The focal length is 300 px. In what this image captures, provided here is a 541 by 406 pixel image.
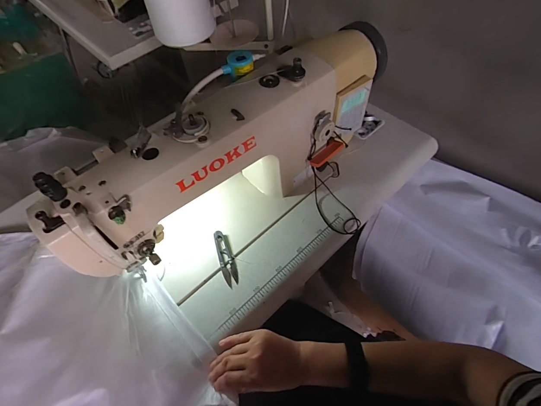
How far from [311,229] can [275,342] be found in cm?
21.1

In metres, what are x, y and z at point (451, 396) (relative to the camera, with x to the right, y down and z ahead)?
(0.247, 0.265, 0.406)

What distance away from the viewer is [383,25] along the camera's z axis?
2.982ft

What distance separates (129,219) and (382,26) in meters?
0.943

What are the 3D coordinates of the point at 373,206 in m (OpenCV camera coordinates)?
(0.271, 0.010, 0.785)

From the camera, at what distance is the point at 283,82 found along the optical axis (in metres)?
0.438

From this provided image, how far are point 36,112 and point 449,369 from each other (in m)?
2.677

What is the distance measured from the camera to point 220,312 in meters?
0.476

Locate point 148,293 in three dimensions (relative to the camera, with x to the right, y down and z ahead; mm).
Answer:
(-200, 148, 487)

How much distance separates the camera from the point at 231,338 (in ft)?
1.425

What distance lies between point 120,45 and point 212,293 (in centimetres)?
89.2

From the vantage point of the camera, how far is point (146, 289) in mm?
495

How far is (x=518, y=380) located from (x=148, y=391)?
433 millimetres

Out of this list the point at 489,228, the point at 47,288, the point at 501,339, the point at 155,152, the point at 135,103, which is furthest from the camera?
the point at 135,103

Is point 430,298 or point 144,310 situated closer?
point 144,310

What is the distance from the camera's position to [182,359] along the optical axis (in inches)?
17.21

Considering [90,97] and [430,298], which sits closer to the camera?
[430,298]

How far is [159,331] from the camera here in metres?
0.456

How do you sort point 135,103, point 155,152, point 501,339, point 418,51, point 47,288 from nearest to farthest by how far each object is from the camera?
point 155,152
point 47,288
point 501,339
point 418,51
point 135,103

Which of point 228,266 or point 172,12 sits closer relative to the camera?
point 228,266

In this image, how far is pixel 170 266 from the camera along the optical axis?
52.2cm

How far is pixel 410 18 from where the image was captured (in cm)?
81.0

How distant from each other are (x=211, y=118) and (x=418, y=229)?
0.612 metres
